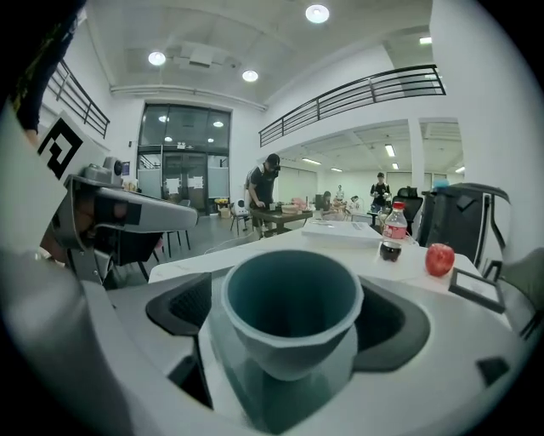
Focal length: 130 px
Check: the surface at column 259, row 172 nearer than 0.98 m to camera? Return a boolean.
False
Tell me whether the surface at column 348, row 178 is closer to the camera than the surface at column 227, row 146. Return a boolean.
False
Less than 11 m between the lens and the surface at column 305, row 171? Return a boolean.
True
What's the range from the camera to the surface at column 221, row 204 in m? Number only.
4.99
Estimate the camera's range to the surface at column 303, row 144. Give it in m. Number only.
3.52
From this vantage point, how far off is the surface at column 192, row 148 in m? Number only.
4.08
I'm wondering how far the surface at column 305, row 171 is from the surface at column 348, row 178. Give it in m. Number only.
2.31
